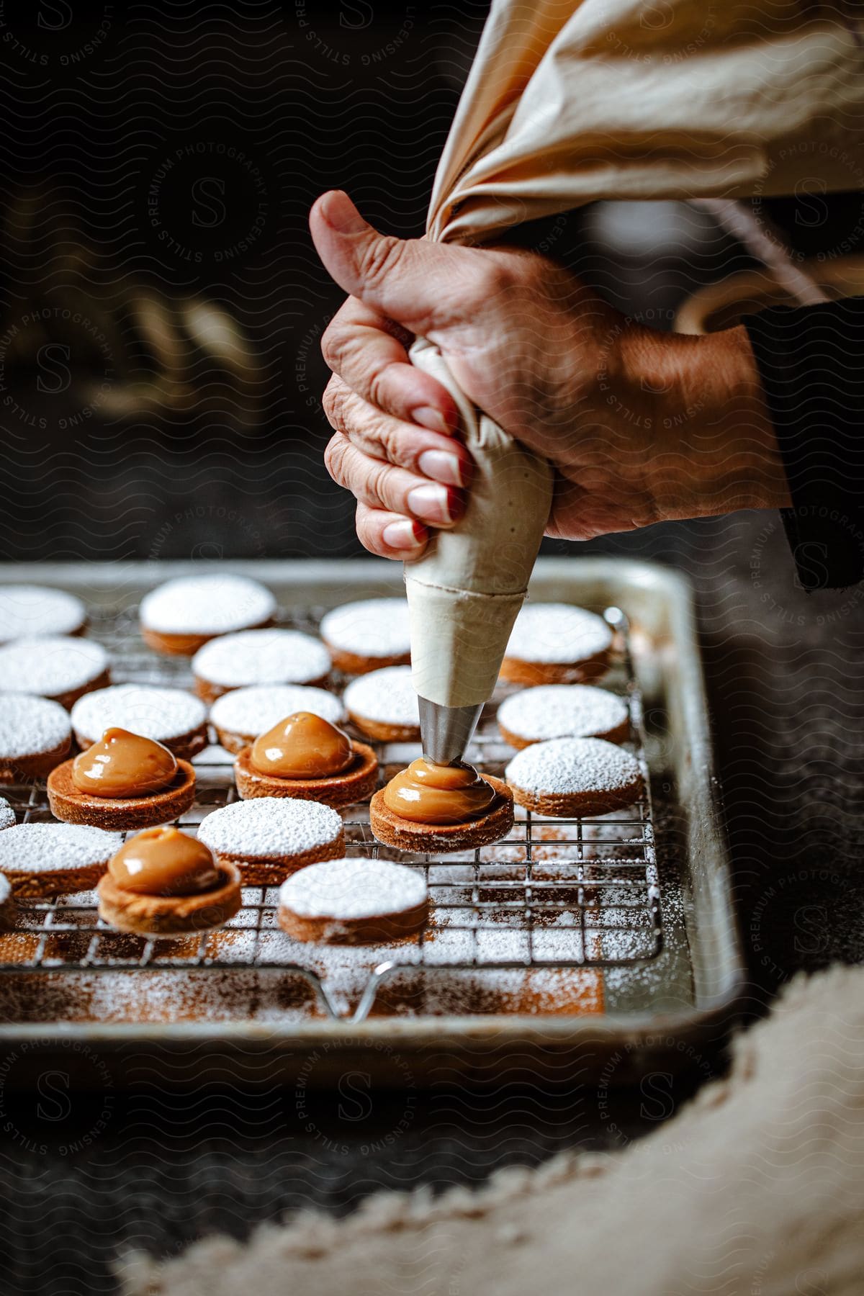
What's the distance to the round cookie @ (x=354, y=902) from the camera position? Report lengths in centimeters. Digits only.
61.1
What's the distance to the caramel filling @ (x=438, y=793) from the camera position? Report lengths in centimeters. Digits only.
64.6
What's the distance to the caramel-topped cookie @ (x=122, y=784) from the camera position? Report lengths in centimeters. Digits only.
67.0
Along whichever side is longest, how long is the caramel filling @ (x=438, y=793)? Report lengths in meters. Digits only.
0.038
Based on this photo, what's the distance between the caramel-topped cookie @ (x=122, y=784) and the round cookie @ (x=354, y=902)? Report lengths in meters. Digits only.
0.108
